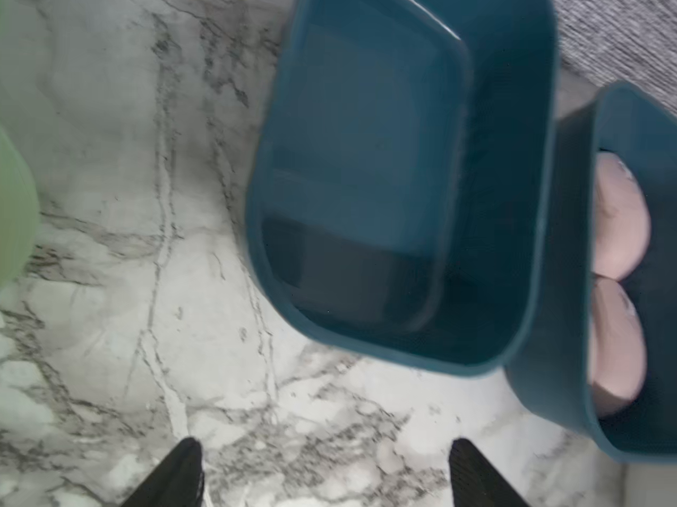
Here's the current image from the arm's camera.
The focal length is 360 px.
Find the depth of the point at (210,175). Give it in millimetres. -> 184 millimetres
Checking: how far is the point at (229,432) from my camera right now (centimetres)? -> 17.7 centimetres
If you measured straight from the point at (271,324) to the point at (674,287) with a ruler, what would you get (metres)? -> 0.332 metres
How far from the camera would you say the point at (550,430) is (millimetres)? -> 294 millimetres
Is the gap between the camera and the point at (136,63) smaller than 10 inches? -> Yes
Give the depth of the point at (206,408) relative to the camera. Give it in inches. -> 6.8 inches
